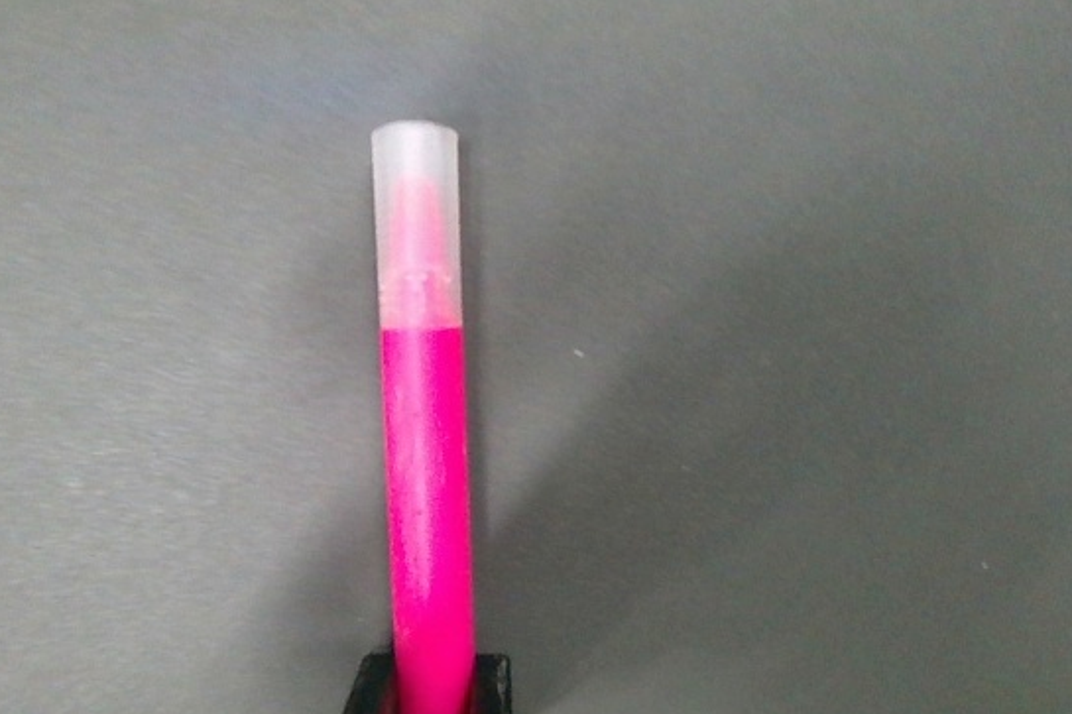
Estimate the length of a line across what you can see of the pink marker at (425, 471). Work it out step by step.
Real span ≈ 1.4 cm
Endpoints: (388, 473), (467, 470)
Span in pixels = √((467 - 388)² + (473 - 470)²) = 79 px
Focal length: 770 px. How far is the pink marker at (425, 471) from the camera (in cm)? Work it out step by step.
Depth = focal length · real span / span in pixels = 770 · 1.4 / 79 = 13.6 cm
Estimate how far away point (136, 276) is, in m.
0.14
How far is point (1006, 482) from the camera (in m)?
0.17
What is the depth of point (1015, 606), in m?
0.17
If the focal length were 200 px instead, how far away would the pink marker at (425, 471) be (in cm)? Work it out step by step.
Depth = focal length · real span / span in pixels = 200 · 1.4 / 79 = 3.5 cm
